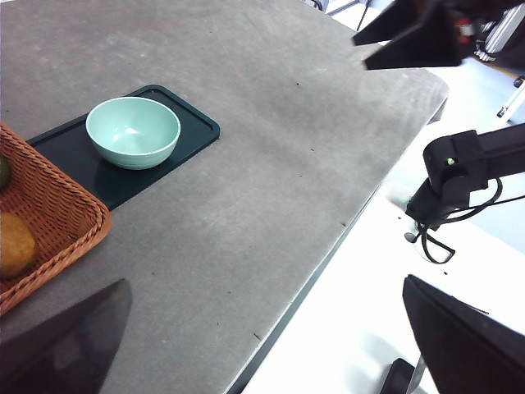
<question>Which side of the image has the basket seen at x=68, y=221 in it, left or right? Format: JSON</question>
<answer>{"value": "left"}</answer>
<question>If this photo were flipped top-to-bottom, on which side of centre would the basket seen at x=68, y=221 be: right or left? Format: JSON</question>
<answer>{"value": "left"}</answer>
